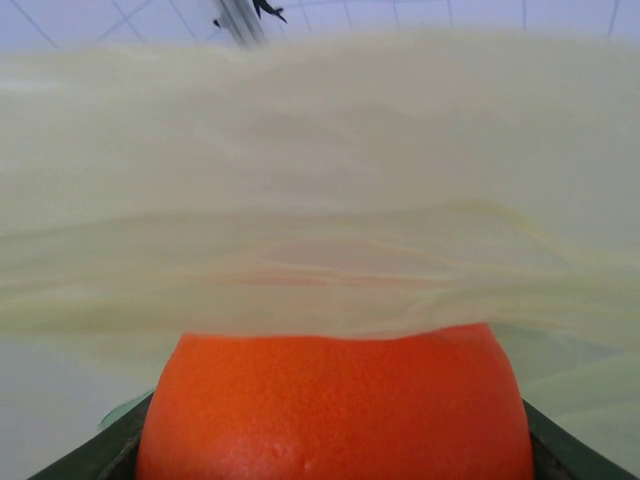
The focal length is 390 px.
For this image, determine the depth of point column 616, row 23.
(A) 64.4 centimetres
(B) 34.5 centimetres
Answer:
(B)
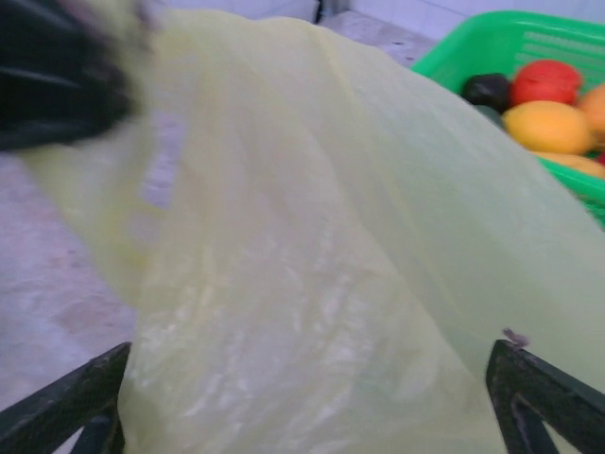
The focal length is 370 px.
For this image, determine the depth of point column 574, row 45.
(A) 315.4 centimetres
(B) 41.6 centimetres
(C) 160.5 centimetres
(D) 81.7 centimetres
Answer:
(B)
